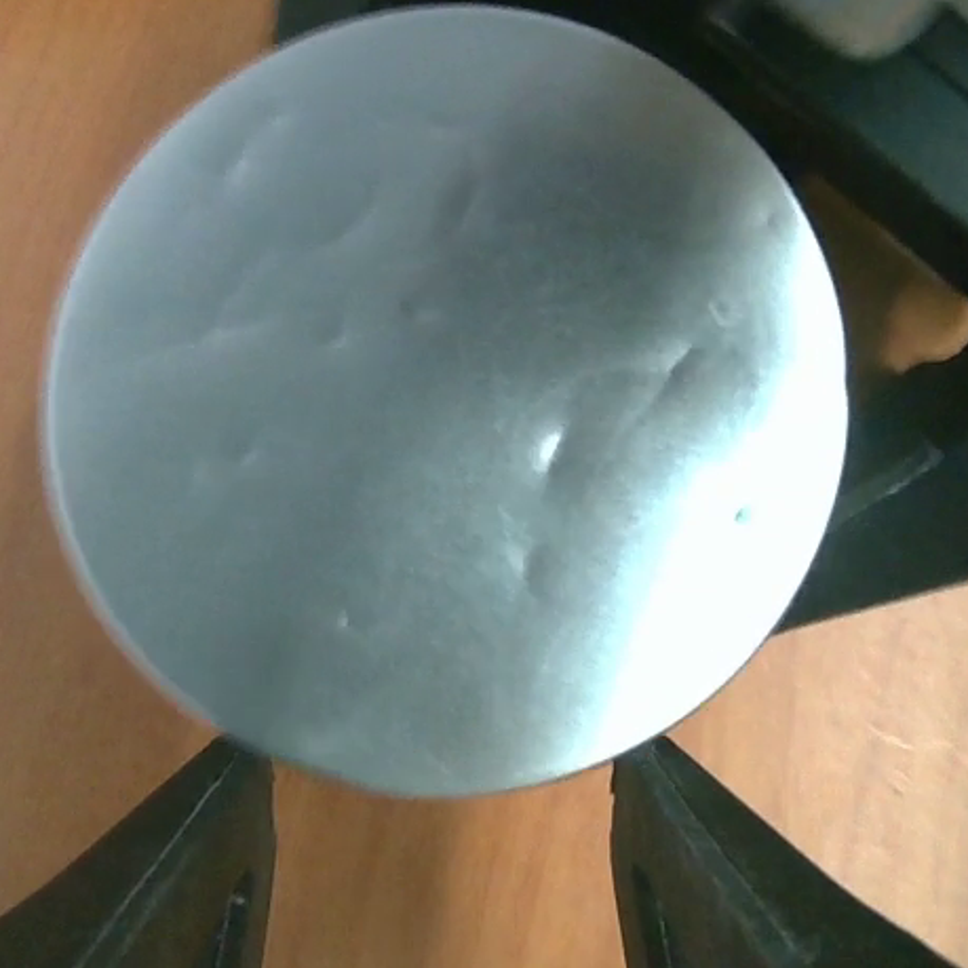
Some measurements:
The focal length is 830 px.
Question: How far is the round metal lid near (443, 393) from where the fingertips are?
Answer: The round metal lid near (443, 393) is 46 mm away.

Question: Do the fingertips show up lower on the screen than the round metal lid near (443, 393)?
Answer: Yes.

